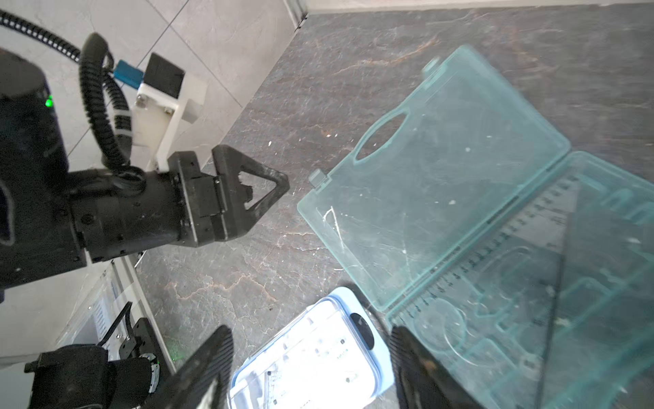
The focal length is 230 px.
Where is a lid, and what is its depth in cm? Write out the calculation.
Location: (398, 206)
Endpoints: (336, 258), (515, 91)
Size in the image = √((515 - 336)² + (258 - 91)²) = 245 px
True size ≈ 30.3 cm
Depth = focal length · true size / size in the image = 230 · 30.3 / 245 = 28.4 cm
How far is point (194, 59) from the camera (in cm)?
49.5
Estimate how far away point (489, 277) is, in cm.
23.4
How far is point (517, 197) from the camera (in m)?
0.248
